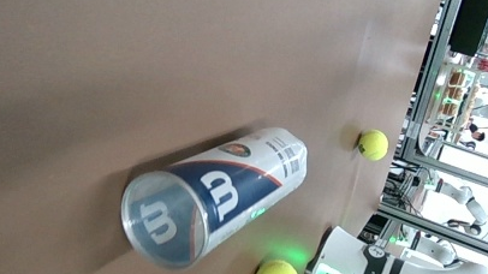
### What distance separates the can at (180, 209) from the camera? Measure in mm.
The can at (180, 209) sits about 346 millimeters away.

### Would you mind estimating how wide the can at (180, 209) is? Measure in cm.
That'd be about 7.1 centimeters.

